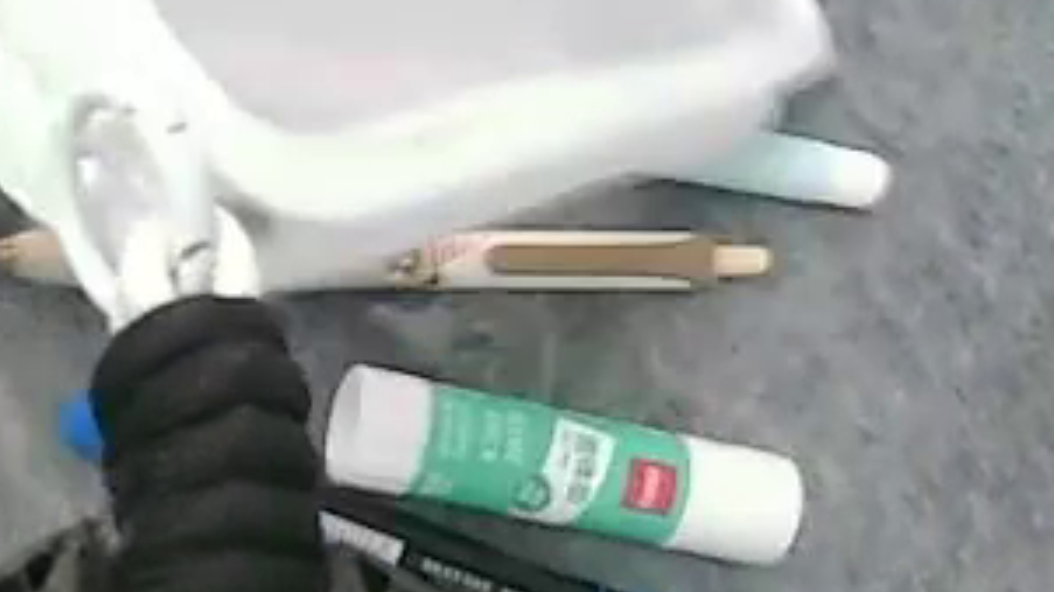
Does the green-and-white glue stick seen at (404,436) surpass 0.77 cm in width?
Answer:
Yes.
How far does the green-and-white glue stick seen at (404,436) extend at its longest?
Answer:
8.5 cm.
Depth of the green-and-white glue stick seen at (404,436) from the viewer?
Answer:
26.1 cm.
